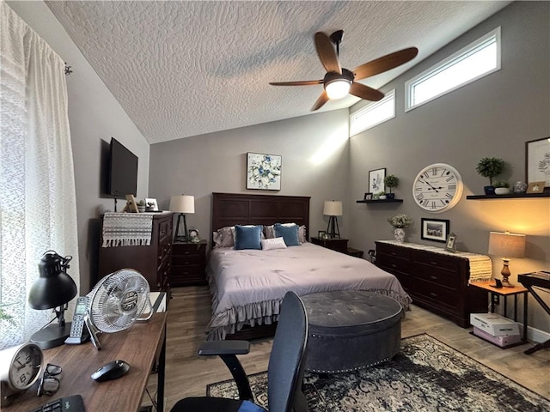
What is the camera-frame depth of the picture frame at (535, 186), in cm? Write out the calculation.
Opposite edges: (527, 187), (544, 187)
Actual span parallel to the image plane ≈ 17.8 cm
Apparent span = 544 - 527 = 17 px
Focal length ≈ 240 px
Depth = focal length × actual span / apparent span = 240 × 17.8 / 17 = 251.3 cm
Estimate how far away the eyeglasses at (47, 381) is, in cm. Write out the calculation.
Opposite edges: (52, 363), (47, 395)
Actual span parallel to the image plane ≈ 10.5 cm
Apparent span = √((52 - 47)² + (395 - 363)²) = 32 px
Depth = focal length × actual span / apparent span = 240 × 10.5 / 32 = 78.8 cm
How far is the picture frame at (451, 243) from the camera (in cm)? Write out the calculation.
Opposite edges: (451, 232), (450, 252)
Actual span parallel to the image plane ≈ 25.5 cm
Apparent span = √((451 - 450)² + (252 - 232)²) = 20 px
Depth = focal length × actual span / apparent span = 240 × 25.5 / 20 = 306.0 cm
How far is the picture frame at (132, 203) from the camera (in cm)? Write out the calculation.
Opposite edges: (128, 194), (133, 212)
Actual span parallel to the image plane ≈ 19.1 cm
Apparent span = √((133 - 128)² + (212 - 194)²) = 19 px
Depth = focal length × actual span / apparent span = 240 × 19.1 / 19 = 241.3 cm
